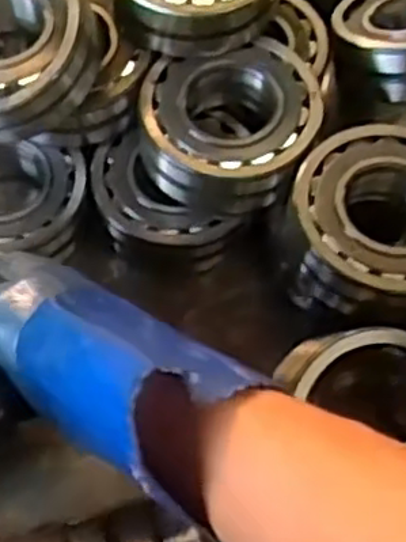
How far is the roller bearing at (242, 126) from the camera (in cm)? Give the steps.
Opposite edges: (138, 114), (324, 114)
True span ~ 12.5 cm
Apparent span = 324 - 138 = 186 px
Focal length ~ 850 px
Depth = focal length * true span / apparent span = 850 * 12.5 / 186 = 57.1 cm
